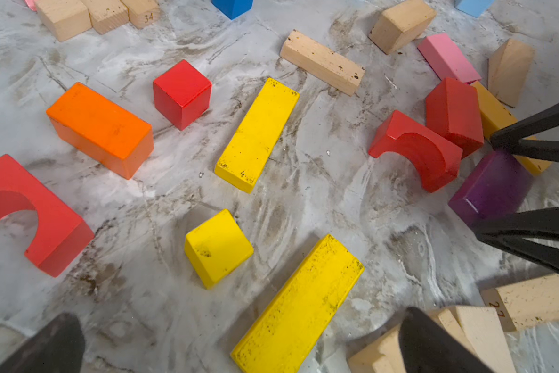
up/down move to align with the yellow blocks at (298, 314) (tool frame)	68 mm down
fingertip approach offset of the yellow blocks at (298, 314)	54 mm
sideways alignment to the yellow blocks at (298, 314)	31 mm to the right
